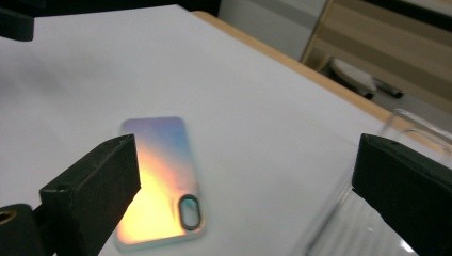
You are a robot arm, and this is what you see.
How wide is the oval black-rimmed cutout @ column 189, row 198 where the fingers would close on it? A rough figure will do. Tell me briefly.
The breadth of the oval black-rimmed cutout @ column 189, row 198 is about 0.02 m.

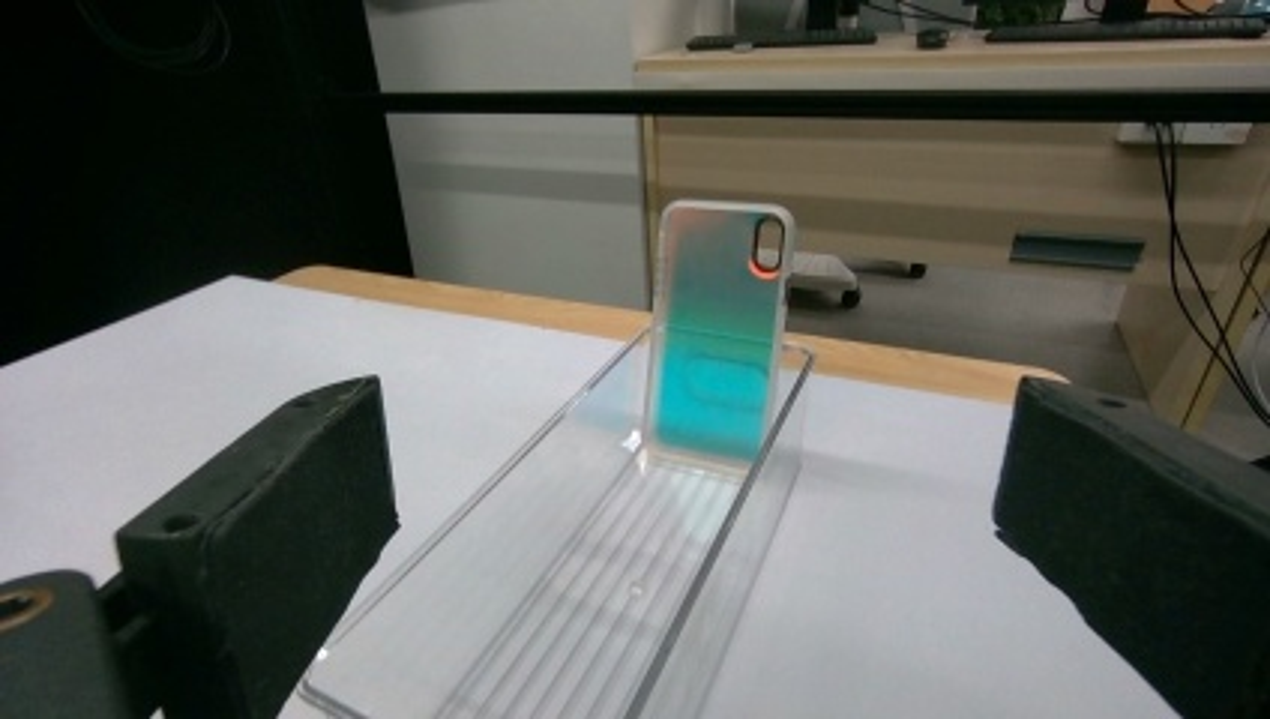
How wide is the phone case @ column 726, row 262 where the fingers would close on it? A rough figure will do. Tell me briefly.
The breadth of the phone case @ column 726, row 262 is about 0.07 m.

